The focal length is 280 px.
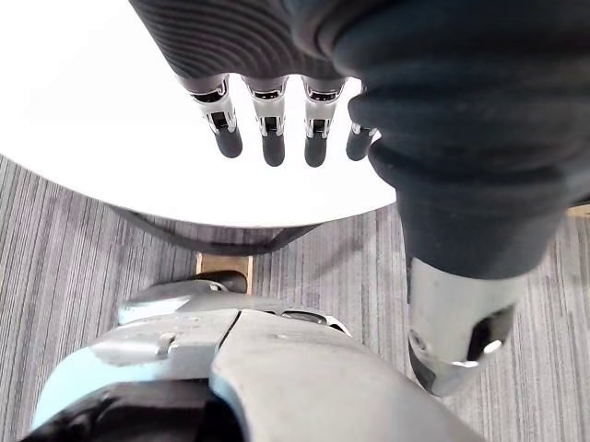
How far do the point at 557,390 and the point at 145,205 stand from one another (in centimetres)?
107.0

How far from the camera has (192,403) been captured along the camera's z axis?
0.306 ft

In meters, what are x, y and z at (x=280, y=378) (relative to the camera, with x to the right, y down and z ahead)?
(-0.008, 0.052, 0.099)

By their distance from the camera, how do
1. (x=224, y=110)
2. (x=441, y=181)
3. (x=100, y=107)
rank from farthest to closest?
(x=100, y=107) > (x=224, y=110) > (x=441, y=181)

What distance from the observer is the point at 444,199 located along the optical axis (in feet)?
0.211

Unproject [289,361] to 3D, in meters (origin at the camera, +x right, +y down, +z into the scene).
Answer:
(-0.005, 0.052, 0.110)

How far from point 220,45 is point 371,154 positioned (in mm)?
54

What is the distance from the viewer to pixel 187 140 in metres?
0.263

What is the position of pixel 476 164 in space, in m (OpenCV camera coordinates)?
(0.035, -0.013, 0.056)

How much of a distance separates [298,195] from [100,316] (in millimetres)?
543

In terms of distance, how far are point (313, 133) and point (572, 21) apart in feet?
0.449

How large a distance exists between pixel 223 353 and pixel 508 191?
10.9 centimetres

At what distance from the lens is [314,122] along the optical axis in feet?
0.528

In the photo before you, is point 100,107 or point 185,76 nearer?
point 185,76

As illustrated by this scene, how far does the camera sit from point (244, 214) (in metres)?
0.261

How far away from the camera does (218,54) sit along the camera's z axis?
0.283ft

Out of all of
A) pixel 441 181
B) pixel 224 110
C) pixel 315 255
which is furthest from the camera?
pixel 315 255

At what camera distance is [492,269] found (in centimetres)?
7.1

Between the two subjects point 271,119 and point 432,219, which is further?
point 271,119

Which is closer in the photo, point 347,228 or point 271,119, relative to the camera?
point 271,119

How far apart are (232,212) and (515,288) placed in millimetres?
224

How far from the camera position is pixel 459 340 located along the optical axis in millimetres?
86

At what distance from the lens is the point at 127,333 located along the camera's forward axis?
161mm
